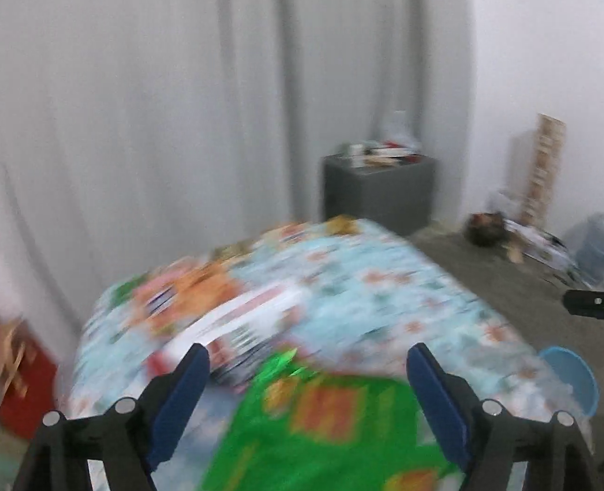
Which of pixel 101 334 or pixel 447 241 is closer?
pixel 101 334

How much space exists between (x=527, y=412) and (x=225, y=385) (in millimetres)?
322

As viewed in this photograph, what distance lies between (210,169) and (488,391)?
108.4 centimetres

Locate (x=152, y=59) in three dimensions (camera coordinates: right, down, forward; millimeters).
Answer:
(-514, -667, 755)

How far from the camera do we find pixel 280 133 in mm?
1086

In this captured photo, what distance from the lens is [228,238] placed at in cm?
121.8

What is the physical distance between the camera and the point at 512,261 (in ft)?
4.178

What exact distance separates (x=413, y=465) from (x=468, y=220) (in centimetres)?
168.0

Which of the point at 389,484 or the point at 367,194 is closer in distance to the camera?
the point at 389,484

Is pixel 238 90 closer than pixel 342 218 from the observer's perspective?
No

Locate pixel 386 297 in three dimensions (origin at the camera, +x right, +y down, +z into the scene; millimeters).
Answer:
(118, 71, 384)

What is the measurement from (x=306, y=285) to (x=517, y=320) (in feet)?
3.435

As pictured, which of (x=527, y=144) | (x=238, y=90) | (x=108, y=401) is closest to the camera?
(x=108, y=401)

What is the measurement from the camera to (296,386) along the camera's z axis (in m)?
0.247

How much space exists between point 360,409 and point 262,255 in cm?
32.0

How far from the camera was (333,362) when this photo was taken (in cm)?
29.5

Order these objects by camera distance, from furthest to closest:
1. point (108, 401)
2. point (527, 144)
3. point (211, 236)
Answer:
point (527, 144)
point (211, 236)
point (108, 401)

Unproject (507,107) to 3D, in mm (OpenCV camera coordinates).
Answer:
(1271, -906, 1313)

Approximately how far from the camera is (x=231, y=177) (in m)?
1.113

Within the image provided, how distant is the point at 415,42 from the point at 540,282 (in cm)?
149.6

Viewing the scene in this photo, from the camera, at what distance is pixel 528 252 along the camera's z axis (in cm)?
127.1

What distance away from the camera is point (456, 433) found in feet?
0.196

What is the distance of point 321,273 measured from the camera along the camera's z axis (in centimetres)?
43.4
